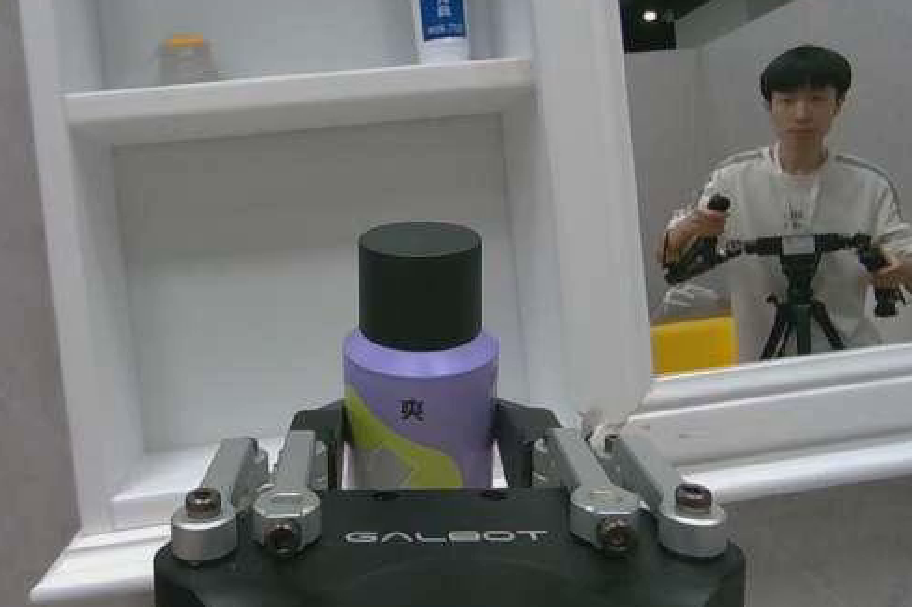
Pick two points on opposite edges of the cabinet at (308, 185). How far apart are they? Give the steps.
Actual size ≈ 31.1 cm
Edges: (43, 198), (632, 170)
Size in pixels = √((632 - 43)² + (198 - 170)²) = 590 px
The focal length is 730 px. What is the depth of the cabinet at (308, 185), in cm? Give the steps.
Depth = focal length · actual size / size in pixels = 730 · 31.1 / 590 = 38.5 cm
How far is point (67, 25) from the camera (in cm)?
40.3
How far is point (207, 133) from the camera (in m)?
0.455
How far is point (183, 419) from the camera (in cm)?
47.4
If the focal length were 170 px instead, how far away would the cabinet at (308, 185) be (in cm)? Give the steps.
Depth = focal length · actual size / size in pixels = 170 · 31.1 / 590 = 9.0 cm
